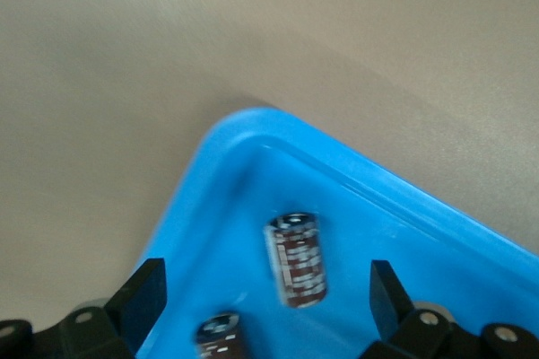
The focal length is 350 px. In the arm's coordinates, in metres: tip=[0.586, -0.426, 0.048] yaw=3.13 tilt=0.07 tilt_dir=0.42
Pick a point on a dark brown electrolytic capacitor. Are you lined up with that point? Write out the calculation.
Dark brown electrolytic capacitor: pixel (296, 258)
Going straight down, the gripper lands at: (273, 257)
Offset right in the image: about 0.013 m
Offset up in the image: about 0.000 m
Image right, in the arm's axes = (cos(yaw), sin(yaw)) = (cos(3.13), sin(3.13)) = (-1.000, 0.012)
Image up, in the arm's axes = (-sin(yaw), cos(yaw)) = (-0.012, -1.000)
Move = offset right * image right + offset up * image up = 0.013 * (-1.000, 0.012) + 0.000 * (-0.012, -1.000) = (-0.013, 0.000) m
New position = tip + move = (0.586, -0.426) + (-0.013, 0.000) = (0.573, -0.426) m
Distance to move = sqrt((-0.013)^2 + 0.000^2) = 0.013 m
Lined up (within 0.02 m)? 0.013 < 0.02, so yes
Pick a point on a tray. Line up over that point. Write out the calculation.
Tray: pixel (233, 170)
Going straight down, the gripper lands at: (273, 257)
Offset right in the image: about -0.024 m
Offset up in the image: about 0.045 m
Image right, in the arm's axes = (cos(yaw), sin(yaw)) = (cos(3.13), sin(3.13)) = (-1.000, 0.012)
Image up, in the arm's axes = (-sin(yaw), cos(yaw)) = (-0.012, -1.000)
Move = offset right * image right + offset up * image up = -0.024 * (-1.000, 0.012) + 0.045 * (-0.012, -1.000) = (0.023, -0.045) m
New position = tip + move = (0.586, -0.426) + (0.023, -0.045) = (0.609, -0.471) m
Distance to move = sqrt(0.023^2 + (-0.045)^2) = 0.051 m
Lined up already (within 0.02 m)? 0.051 >= 0.02, so no
